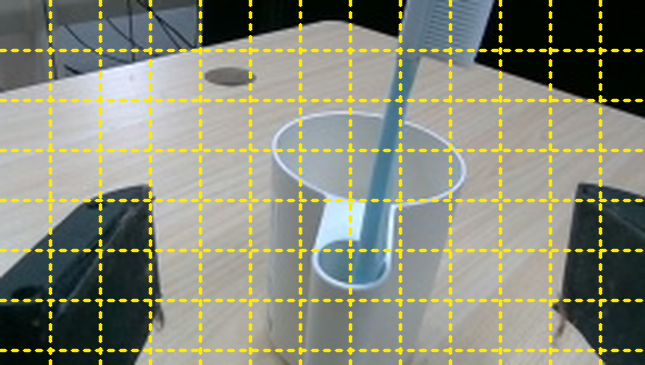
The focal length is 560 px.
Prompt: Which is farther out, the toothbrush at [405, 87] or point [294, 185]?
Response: point [294, 185]

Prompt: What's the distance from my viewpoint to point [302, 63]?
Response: 582mm

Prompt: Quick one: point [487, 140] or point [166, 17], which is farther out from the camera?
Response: point [166, 17]

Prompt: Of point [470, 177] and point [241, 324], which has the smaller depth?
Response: point [241, 324]

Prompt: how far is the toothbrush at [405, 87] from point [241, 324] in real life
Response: 175mm

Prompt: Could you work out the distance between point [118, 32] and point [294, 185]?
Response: 1769mm

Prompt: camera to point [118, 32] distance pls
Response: 1774mm

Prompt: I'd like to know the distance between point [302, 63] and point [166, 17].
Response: 1305mm

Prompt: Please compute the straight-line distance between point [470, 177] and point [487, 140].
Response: 71mm

